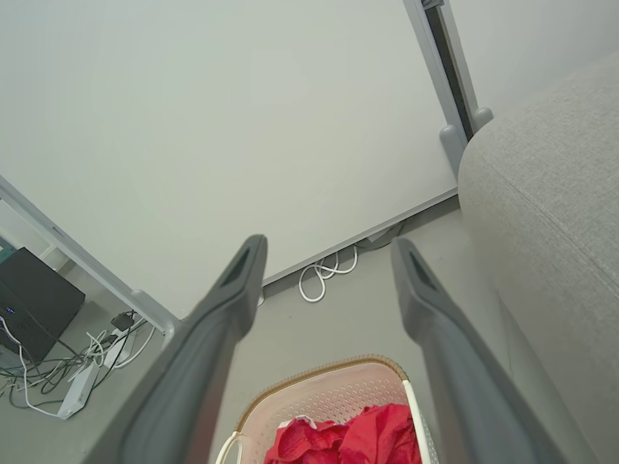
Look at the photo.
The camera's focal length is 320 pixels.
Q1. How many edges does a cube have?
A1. A cube has 12 edges.

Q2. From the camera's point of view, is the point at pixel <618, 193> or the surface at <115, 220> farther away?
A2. the surface at <115, 220>

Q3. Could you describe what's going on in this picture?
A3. Two grey gripper fingers point down toward a pale basket holding red fabric on a grey floor. A large white panel with a grey frame stands behind it, and a rounded piece covered in grey fabric is on the right. Loose cables and a black box-like object are on the left.

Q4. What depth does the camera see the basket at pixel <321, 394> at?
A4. around 51.7cm

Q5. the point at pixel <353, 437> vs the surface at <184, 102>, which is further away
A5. the surface at <184, 102>

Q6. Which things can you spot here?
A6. Basket, red fabric, cables, white panel, black box-like object, grey upholstered piece, gripper fingers

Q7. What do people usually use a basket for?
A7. A basket is normally used for holding, storing or carrying things.

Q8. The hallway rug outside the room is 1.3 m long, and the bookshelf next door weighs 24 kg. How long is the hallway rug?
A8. The hallway rug is 1.3 m long.

